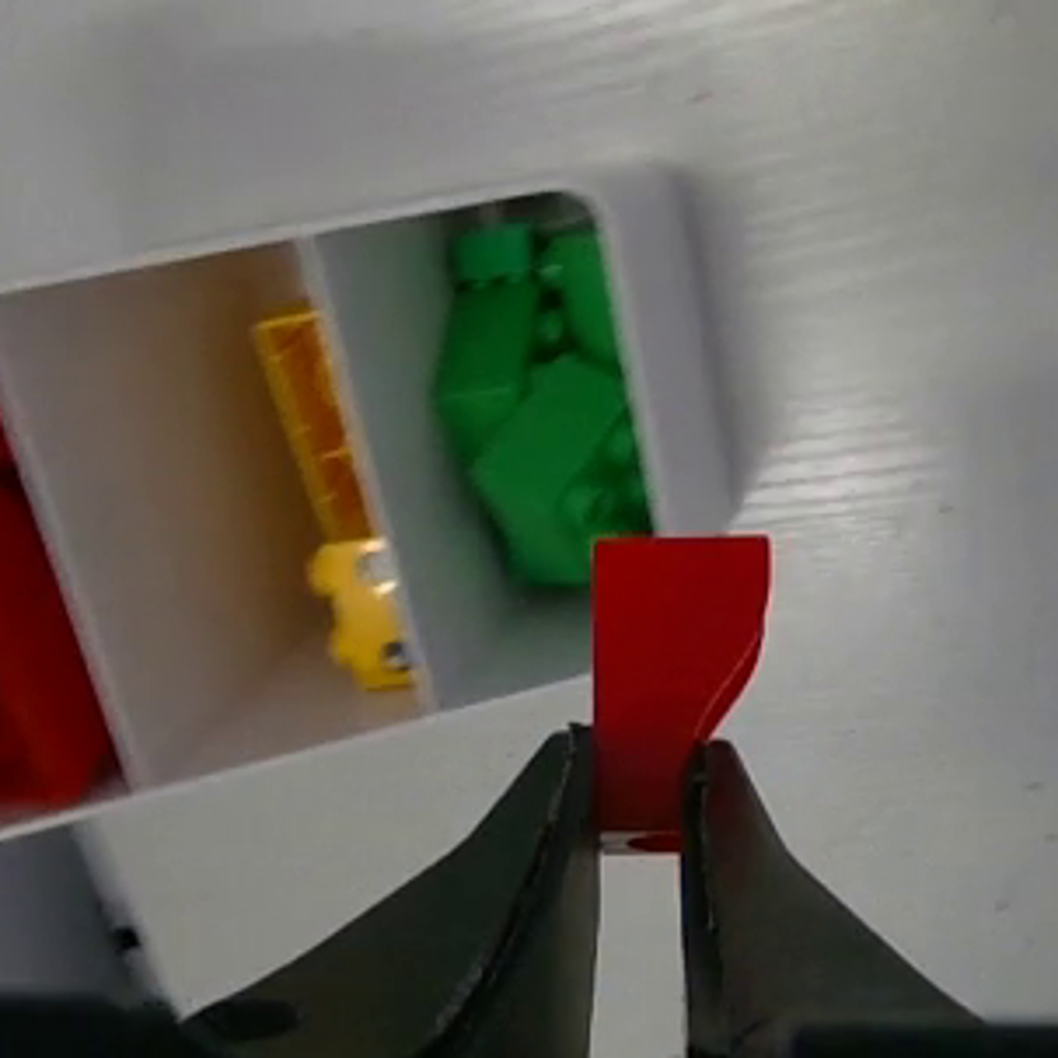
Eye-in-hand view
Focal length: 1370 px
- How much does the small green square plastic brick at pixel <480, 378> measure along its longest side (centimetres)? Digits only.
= 3.9
